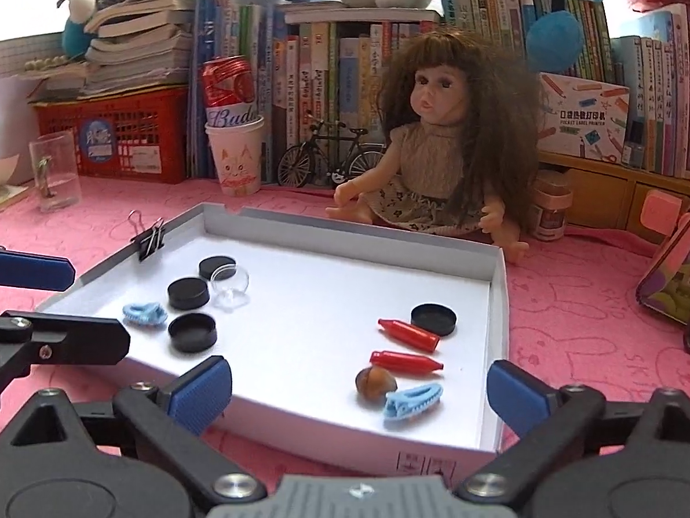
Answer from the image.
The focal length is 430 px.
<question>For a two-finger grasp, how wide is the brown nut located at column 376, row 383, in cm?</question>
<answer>2.3 cm</answer>
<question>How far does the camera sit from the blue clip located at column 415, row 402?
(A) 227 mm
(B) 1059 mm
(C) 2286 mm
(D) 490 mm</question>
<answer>(A) 227 mm</answer>
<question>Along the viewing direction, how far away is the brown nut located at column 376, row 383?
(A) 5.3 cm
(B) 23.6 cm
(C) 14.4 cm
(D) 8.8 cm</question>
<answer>(B) 23.6 cm</answer>
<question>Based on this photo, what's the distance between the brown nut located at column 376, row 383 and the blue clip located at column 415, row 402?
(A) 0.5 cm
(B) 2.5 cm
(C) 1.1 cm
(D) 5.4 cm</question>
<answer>(B) 2.5 cm</answer>
